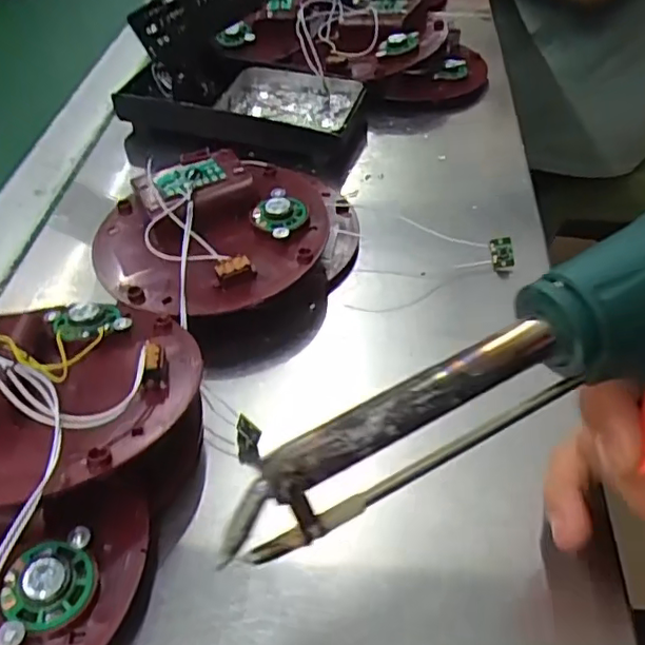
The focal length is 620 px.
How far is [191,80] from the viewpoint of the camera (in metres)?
0.437

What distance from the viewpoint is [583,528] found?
21.6 centimetres

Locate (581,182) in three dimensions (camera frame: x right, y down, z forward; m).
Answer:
(0.360, -0.194, 0.868)

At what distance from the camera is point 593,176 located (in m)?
0.864

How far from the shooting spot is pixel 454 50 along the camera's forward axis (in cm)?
50.4

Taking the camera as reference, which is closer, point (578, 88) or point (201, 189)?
point (201, 189)

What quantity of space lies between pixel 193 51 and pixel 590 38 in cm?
52.5

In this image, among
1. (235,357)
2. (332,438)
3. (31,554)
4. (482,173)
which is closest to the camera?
(332,438)

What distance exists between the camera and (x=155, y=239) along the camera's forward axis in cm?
32.8

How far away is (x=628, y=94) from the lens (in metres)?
0.759

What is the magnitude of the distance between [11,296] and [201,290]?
0.955 feet

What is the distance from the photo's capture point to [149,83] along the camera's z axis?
0.475m

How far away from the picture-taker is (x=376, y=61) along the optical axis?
47.3 cm

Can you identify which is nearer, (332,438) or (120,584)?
(332,438)

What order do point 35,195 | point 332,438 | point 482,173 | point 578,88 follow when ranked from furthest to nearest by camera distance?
point 578,88, point 482,173, point 35,195, point 332,438

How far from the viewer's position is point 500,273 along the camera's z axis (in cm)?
35.2

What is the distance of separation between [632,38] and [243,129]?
55.7cm

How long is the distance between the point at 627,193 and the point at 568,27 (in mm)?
286

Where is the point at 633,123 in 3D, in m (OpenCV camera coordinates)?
(0.398, -0.254, 0.798)

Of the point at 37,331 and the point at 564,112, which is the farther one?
the point at 564,112

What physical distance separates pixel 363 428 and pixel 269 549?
0.039 meters

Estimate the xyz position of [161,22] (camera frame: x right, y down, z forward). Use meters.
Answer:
(-0.107, -0.200, 0.416)

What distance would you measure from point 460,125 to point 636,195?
591 millimetres
